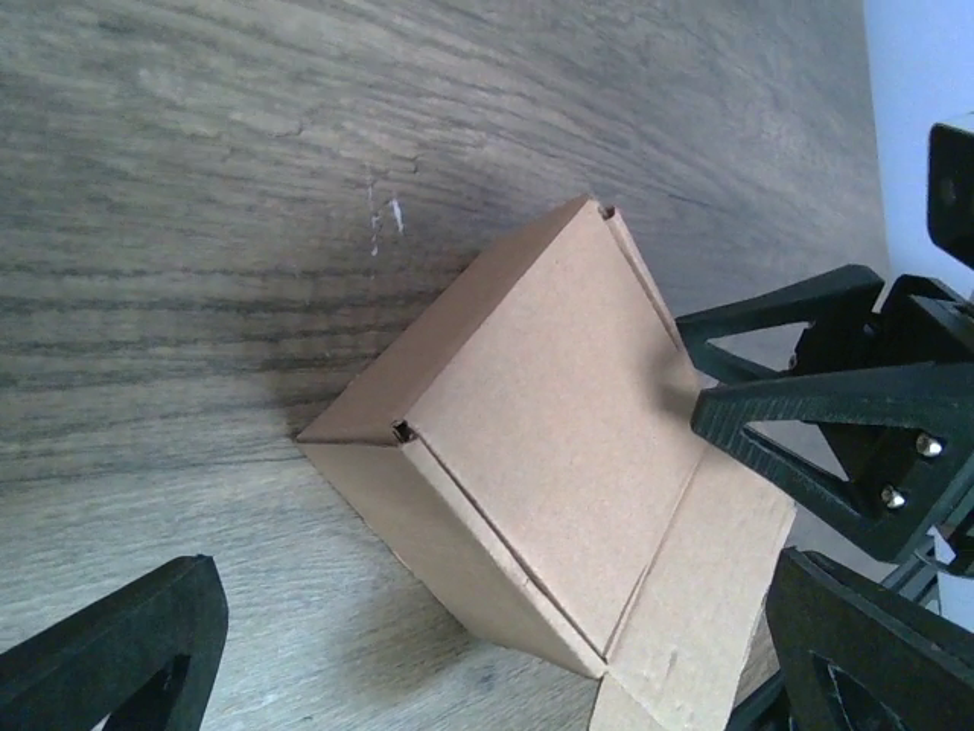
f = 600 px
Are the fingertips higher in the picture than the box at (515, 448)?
No.
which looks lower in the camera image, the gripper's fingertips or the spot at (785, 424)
The gripper's fingertips.
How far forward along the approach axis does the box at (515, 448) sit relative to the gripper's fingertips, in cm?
6.6 centimetres.
